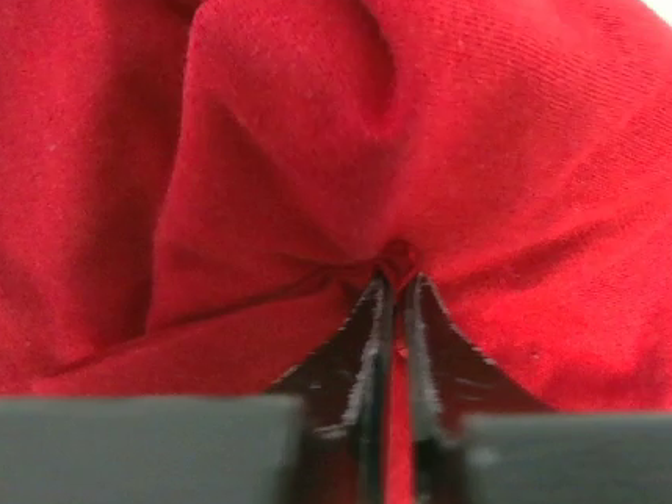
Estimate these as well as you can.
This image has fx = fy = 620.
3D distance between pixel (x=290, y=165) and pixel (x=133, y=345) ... 0.06m
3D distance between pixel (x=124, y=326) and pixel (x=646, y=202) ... 0.12m
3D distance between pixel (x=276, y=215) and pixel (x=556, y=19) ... 0.07m
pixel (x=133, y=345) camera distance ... 0.14m
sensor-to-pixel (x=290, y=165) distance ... 0.12m
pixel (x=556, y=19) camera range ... 0.12m
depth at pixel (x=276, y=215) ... 0.13m
